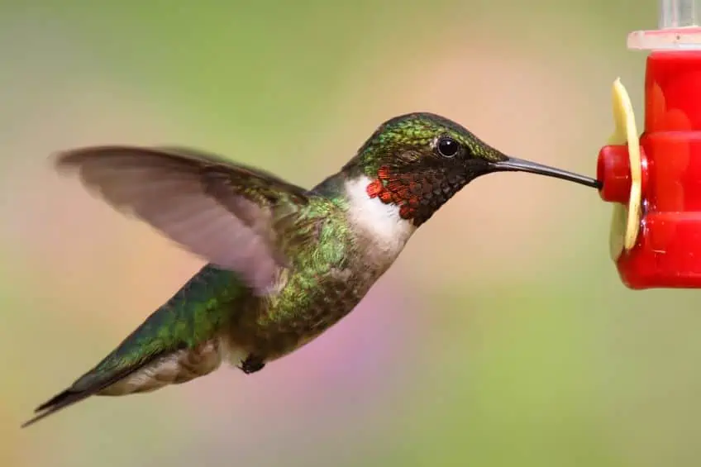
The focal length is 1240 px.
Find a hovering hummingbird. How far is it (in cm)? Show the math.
Pixel: (270, 245)
Opposite edges: (26, 423), (593, 179)
Span in the image = √((593 - 26)² + (423 - 179)²) = 617 px
Physical span ≈ 8.8 cm
Depth = focal length · physical span / span in the image = 1240 · 8.8 / 617 = 17.7 cm
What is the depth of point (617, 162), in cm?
16.0
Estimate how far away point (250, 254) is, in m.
0.172
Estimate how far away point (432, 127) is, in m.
0.172
